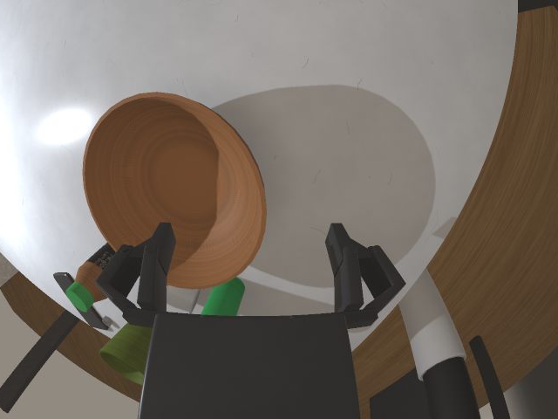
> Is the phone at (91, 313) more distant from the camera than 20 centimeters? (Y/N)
Y
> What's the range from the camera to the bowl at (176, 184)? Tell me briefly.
Around 20.1 centimeters.
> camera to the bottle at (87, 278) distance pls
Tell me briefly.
The depth is 17.7 centimeters.
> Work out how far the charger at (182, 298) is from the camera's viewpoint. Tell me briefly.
Looks like 23.6 centimeters.
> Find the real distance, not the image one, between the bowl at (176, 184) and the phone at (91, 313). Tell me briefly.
Somewhere around 36.5 centimeters.
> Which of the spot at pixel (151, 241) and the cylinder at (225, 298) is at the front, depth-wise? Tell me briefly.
Closer: the spot at pixel (151, 241)
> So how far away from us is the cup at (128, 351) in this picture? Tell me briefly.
That's 22.7 centimeters.
